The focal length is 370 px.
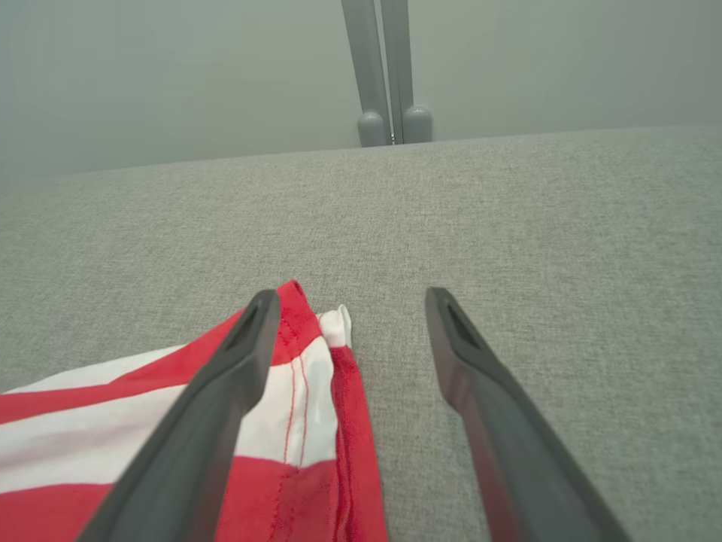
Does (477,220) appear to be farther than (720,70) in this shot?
No

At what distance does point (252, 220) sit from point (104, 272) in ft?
0.32

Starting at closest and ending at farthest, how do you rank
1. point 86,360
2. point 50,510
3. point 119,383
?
point 50,510 → point 119,383 → point 86,360

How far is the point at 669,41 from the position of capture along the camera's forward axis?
419 mm

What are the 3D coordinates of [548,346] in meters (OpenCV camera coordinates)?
(0.075, 0.030, 0.152)

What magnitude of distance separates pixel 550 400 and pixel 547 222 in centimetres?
9.6

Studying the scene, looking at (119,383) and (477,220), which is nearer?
(119,383)

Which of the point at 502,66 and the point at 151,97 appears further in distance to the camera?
the point at 151,97

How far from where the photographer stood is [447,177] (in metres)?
0.23

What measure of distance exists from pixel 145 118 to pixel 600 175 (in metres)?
0.64

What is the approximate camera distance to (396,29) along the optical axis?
452 mm

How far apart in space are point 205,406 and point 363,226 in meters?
0.16

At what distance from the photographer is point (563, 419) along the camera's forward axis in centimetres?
13.4

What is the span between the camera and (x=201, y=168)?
0.971 feet

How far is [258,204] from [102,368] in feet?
0.43

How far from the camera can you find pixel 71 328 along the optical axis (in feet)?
0.64

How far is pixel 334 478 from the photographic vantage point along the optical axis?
4.63 inches

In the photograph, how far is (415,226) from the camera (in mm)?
207

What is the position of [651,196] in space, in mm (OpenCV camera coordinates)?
(150, -38, 197)

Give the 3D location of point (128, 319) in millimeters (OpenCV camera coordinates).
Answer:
(-126, 26, 192)

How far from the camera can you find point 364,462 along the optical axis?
0.13 m

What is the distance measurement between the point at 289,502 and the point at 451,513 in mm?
53

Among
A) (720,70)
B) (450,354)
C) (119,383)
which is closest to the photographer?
(450,354)
